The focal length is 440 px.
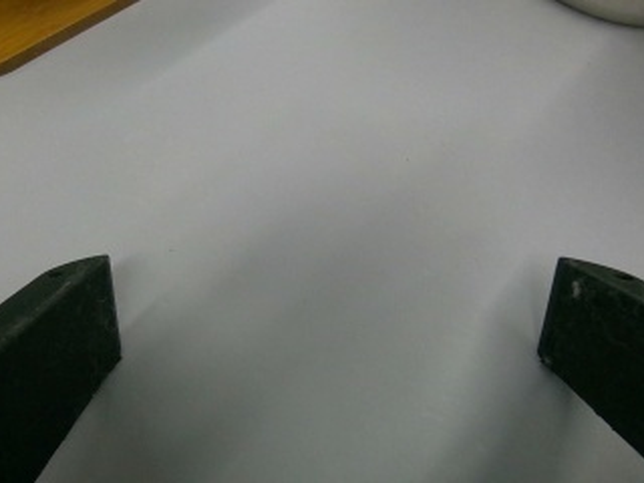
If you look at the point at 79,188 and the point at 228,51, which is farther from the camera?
the point at 228,51

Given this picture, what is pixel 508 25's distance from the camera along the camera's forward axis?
0.152 m

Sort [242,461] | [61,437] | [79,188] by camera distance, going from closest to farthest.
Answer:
[61,437] → [242,461] → [79,188]

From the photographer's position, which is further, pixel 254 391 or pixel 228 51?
pixel 228 51

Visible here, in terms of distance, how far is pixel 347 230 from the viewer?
0.112 meters

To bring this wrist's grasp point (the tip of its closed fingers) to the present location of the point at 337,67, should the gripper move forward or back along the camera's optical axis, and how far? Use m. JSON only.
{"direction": "forward", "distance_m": 0.025}

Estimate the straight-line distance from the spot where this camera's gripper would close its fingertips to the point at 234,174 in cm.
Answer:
3.6

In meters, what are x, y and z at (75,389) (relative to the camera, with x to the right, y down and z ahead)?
(-0.039, 0.023, 0.066)

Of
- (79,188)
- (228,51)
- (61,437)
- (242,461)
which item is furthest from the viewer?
(228,51)

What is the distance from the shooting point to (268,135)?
12.4 centimetres

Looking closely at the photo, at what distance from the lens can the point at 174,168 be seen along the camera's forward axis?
117mm

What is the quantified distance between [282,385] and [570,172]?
0.318 ft

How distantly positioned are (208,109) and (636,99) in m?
0.130

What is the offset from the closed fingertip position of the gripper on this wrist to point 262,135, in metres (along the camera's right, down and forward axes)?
(-0.018, -0.038, 0.010)

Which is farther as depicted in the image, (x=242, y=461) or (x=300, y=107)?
(x=300, y=107)

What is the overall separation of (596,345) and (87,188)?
0.119 meters

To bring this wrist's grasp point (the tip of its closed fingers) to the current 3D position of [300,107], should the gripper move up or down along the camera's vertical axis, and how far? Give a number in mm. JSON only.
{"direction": "up", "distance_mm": 47}

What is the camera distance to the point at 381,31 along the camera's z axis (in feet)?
0.484

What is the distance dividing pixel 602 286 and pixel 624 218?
0.056 meters

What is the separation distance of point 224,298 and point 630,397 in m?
0.078

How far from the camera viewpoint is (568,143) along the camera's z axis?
0.130 metres

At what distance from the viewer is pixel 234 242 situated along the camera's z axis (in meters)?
0.108

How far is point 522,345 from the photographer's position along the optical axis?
10.2 cm

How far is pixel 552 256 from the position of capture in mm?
113

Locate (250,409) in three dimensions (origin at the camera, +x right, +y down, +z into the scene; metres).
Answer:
(-0.015, 0.035, 0.091)

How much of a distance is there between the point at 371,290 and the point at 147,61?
0.332 ft

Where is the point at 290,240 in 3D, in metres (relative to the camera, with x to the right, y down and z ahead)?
(-0.008, 0.000, 0.110)
